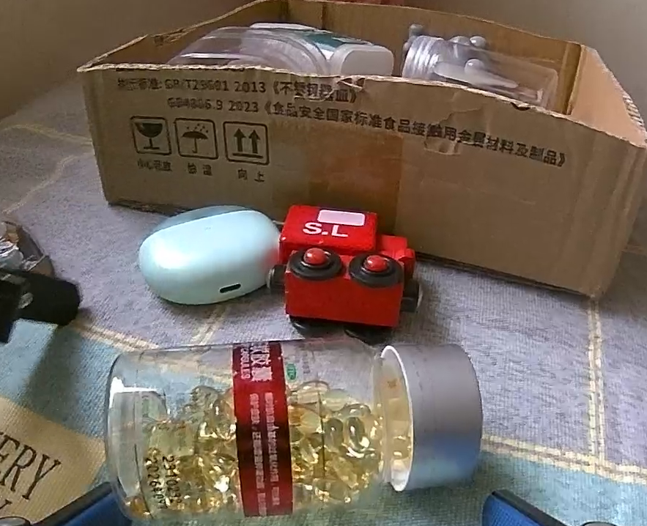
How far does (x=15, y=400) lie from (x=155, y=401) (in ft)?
0.29

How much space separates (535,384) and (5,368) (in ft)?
0.66

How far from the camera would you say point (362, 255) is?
0.643 feet

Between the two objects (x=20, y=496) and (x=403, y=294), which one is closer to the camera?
(x=20, y=496)

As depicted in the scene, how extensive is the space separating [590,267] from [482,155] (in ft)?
0.22

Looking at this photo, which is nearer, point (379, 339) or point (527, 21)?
point (379, 339)

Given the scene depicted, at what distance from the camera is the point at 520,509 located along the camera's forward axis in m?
0.11

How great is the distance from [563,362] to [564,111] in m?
0.28

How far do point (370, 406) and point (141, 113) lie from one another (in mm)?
177

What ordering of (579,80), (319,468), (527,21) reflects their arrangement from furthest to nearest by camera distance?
(527,21) → (579,80) → (319,468)

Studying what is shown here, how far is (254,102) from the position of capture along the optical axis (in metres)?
0.22

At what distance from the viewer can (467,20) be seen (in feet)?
1.28

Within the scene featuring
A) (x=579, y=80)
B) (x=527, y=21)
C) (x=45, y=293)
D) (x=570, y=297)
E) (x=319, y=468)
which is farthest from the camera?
(x=527, y=21)

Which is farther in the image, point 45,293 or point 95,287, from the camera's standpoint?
point 95,287

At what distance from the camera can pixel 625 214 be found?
0.19m

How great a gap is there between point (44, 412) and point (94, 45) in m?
0.53

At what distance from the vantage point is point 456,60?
13.89 inches

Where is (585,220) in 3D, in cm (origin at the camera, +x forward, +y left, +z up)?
(20.0, -10.4, 2.1)

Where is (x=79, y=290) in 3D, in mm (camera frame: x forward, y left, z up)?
(204, 98, -8)

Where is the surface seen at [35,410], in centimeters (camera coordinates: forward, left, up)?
(16.7, 10.1, -4.8)

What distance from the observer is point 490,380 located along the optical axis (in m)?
0.19

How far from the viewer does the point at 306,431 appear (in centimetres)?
12.2

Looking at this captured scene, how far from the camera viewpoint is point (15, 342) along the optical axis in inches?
7.59
